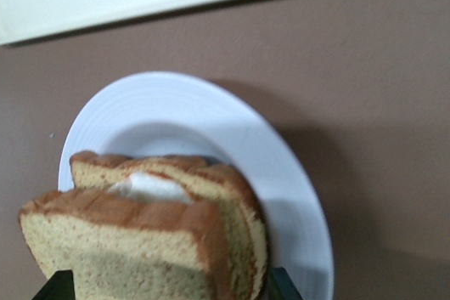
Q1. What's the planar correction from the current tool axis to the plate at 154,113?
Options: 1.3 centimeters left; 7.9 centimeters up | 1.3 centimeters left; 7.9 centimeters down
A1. 1.3 centimeters left; 7.9 centimeters up

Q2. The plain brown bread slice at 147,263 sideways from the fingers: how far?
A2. 1.3 centimeters left.

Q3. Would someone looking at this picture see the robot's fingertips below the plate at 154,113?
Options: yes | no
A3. yes

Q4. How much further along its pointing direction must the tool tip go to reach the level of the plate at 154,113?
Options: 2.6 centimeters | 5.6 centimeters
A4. 5.6 centimeters

